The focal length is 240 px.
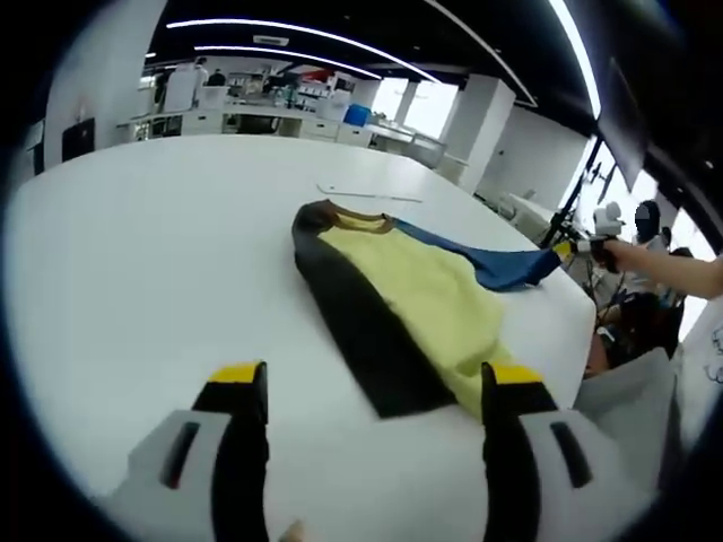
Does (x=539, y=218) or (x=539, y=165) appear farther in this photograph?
(x=539, y=165)

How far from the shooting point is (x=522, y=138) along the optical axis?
382.2 cm

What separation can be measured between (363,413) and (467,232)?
1.696 feet

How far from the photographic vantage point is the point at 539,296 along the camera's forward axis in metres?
0.43

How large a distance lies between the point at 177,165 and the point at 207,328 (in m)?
0.52

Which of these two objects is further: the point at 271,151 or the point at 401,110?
the point at 401,110

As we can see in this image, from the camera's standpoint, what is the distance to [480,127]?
3499 millimetres

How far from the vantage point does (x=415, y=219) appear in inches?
20.31

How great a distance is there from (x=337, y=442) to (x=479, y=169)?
16.449 feet

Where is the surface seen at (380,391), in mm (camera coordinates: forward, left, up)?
(184, -7, -107)

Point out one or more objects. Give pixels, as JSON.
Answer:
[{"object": "garment", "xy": [407, 305]}, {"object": "white table", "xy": [146, 248]}]

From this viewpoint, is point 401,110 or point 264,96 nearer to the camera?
point 264,96

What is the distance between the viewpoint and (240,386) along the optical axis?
0.08 meters

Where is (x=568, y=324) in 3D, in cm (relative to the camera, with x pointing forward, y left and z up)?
(37.7, -43.4, -13.0)

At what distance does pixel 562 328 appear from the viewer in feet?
1.17

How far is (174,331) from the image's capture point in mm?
155

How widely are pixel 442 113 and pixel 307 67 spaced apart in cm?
427.0

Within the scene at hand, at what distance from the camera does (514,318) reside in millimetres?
332
